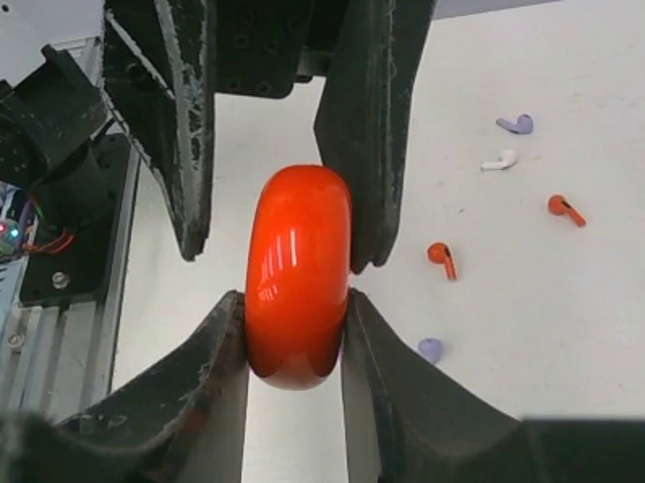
> Say how far point <232, 453> is from point <592, 380>.
Options: 1369 mm | 696 mm | 2693 mm | 354 mm
354 mm
> Looking at this photo, what's the depth of point <196, 456>?
Options: 31 mm | 68 mm | 147 mm | 15 mm
68 mm
> Of point <75, 302> and point <394, 42>, which is a longer way from the camera?
Options: point <394, 42> | point <75, 302>
point <75, 302>
> closest to cam between point <592, 380> and point <637, 230>?
Options: point <637, 230> | point <592, 380>
point <592, 380>
